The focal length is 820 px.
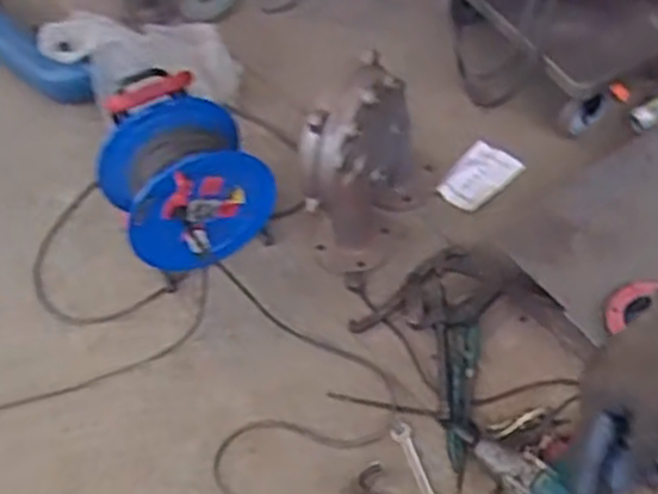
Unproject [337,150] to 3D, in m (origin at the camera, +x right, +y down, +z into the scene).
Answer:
(0.017, -0.179, 1.541)

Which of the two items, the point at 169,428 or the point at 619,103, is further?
the point at 619,103

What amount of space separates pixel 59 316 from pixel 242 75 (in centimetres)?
80.5

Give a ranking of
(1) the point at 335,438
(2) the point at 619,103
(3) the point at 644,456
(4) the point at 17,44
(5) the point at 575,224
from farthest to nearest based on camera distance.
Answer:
(4) the point at 17,44 → (2) the point at 619,103 → (5) the point at 575,224 → (1) the point at 335,438 → (3) the point at 644,456

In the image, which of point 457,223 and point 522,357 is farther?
point 457,223

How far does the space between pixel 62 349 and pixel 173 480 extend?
367 millimetres

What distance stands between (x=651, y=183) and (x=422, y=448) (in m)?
0.709

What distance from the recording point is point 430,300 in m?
1.596

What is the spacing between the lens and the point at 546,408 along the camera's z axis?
56.00 inches

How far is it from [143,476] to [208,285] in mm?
395

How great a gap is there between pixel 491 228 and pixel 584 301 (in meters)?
0.248

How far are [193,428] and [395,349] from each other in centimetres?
40.7

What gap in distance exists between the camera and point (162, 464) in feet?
4.847

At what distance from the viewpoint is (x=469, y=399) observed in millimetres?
1471

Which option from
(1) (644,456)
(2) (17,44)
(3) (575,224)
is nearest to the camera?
(1) (644,456)

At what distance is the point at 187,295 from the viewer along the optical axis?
168.7cm

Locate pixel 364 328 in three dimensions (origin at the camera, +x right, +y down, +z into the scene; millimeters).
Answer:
(69, 161, 1596)

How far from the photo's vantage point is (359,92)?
1527 millimetres

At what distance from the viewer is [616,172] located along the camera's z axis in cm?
163.9

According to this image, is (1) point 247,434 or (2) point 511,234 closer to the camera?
(1) point 247,434

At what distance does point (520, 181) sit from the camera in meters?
1.806

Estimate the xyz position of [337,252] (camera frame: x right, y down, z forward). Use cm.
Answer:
(1.9, 1.2, 171.3)

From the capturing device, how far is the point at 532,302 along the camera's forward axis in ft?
5.165
